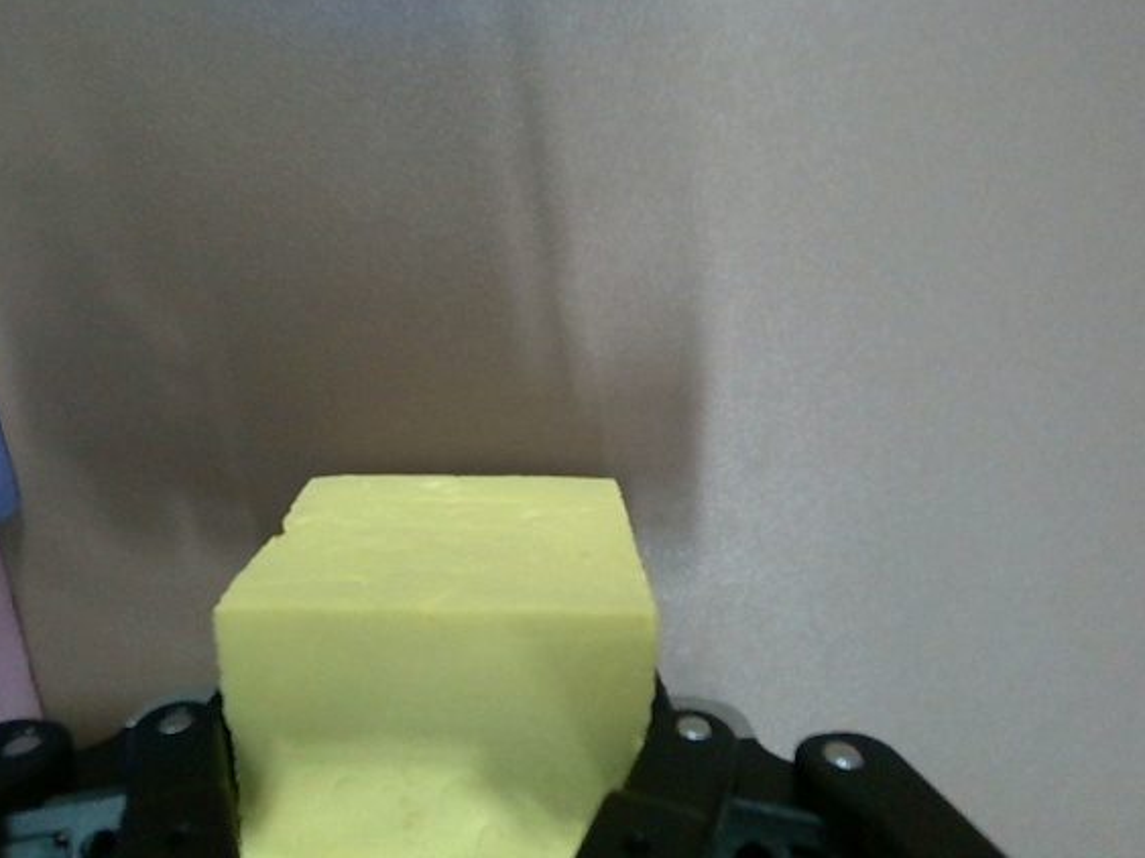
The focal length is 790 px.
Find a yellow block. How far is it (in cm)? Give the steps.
Location: (440, 645)
Opposite edges: (220, 666), (653, 666)
Size in the image = 653 - 220 = 433 px
Real size ≈ 6.1 cm
Depth = focal length * real size / size in the image = 790 * 6.1 / 433 = 11.1 cm
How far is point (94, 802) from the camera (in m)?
0.103
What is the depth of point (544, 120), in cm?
15.2
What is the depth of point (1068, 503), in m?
0.165
